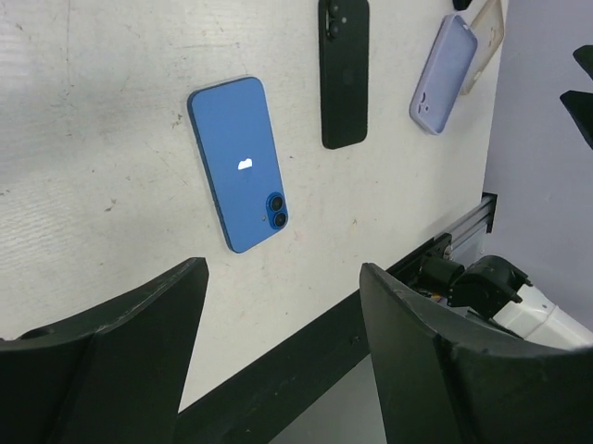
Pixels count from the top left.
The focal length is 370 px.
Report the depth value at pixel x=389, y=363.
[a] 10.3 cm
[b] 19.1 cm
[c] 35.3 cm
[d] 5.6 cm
[a] 10.3 cm
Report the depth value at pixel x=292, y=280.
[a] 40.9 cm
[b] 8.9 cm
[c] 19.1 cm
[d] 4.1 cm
[a] 40.9 cm
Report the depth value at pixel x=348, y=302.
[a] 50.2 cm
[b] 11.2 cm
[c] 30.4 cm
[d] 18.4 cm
[a] 50.2 cm
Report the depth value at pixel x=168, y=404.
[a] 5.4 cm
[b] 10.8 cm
[b] 10.8 cm
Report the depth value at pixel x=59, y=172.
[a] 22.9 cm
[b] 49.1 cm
[a] 22.9 cm
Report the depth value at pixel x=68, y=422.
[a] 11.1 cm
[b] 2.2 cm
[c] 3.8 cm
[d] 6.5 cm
[d] 6.5 cm
